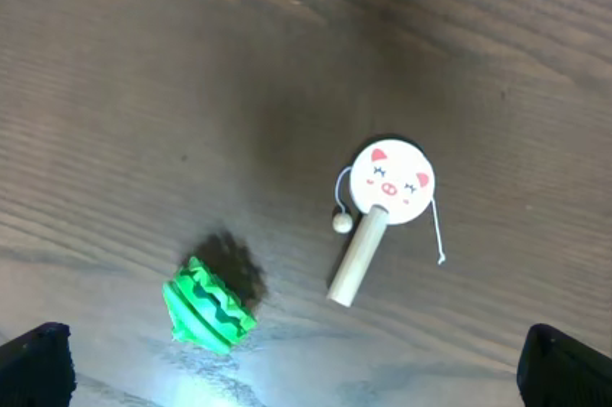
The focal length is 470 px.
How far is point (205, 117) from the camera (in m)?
0.292
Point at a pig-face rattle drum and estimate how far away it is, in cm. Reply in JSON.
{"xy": [393, 182], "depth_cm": 27.8}
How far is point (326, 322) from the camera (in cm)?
27.9
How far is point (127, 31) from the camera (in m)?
0.299
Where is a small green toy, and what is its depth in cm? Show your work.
Position in the image: (214, 321)
Endpoints: (170, 282), (232, 344)
Apparent span = √((232 − 170)² + (344 − 282)²) = 88 px
Physical span ≈ 4.5 cm
Depth = focal length × physical span ÷ apparent span = 470 × 4.5 ÷ 88 = 24.0 cm
